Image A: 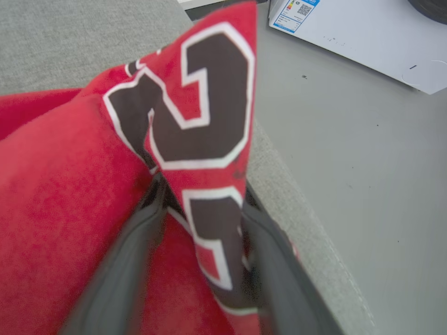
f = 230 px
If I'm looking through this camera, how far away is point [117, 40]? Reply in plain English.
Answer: The depth is 13.4 cm.
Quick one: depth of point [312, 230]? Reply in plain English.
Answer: Roughly 15.7 cm.
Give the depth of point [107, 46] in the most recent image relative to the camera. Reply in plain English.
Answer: Approximately 13.0 cm.
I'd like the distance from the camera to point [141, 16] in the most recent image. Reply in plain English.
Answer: 15.0 cm, roughly.
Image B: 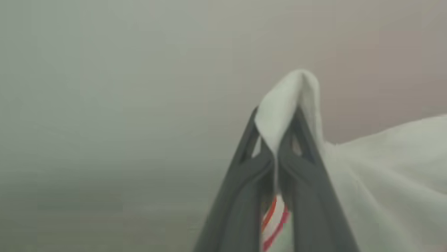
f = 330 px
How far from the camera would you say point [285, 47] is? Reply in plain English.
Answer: About 36.5 cm from the camera.
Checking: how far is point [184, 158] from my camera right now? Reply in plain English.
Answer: Approximately 47.4 cm.
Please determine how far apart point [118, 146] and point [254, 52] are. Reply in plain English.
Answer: About 23.1 cm.
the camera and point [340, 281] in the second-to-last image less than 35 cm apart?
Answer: Yes.
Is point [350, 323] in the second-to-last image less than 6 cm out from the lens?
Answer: No.
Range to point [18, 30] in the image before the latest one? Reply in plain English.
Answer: It's roughly 11.0 cm from the lens.
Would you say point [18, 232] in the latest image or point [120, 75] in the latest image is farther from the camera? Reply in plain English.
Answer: Point [120, 75] in the latest image is farther.
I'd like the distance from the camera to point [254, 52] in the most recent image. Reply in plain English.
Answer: Estimated at 37.6 cm.
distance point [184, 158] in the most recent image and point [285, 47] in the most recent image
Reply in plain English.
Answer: approx 20.9 cm
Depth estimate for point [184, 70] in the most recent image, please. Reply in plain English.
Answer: 40.7 cm, roughly.
